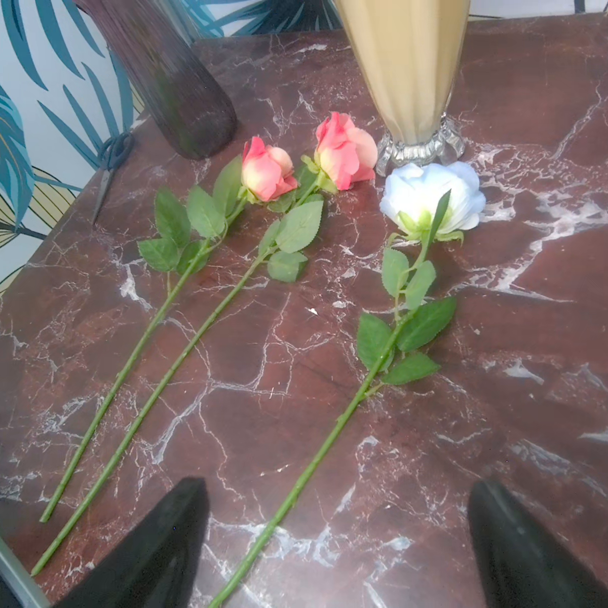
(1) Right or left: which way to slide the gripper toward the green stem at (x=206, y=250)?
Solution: Left.
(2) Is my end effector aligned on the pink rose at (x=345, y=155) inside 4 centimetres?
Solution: No.
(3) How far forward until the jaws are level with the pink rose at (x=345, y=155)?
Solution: 31 centimetres.
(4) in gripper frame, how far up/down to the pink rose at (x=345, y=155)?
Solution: Up by 6 centimetres.
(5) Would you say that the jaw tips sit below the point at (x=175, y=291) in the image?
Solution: Yes.
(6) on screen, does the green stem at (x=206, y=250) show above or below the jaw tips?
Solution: Above.
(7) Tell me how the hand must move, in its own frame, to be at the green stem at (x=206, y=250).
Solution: Left by 15 centimetres, down by 4 centimetres and forward by 30 centimetres.
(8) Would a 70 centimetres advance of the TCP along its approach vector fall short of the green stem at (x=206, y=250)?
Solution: No.
